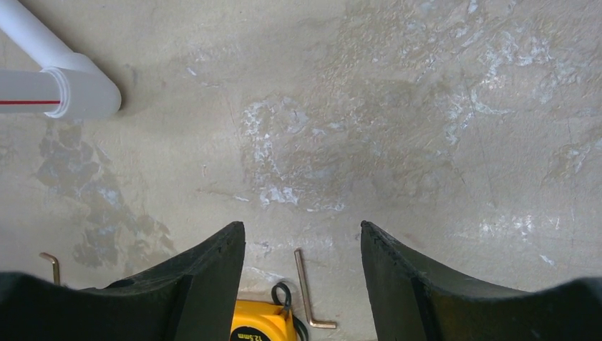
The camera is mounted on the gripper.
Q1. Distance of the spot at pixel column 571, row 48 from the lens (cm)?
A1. 15.4cm

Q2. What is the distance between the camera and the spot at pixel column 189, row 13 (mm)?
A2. 219mm

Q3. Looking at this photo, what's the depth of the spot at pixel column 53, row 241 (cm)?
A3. 31.1cm

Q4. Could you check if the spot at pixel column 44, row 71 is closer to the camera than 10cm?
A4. no

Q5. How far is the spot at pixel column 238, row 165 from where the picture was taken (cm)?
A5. 22.7cm

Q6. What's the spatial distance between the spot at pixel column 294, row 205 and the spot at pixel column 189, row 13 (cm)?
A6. 15.3cm

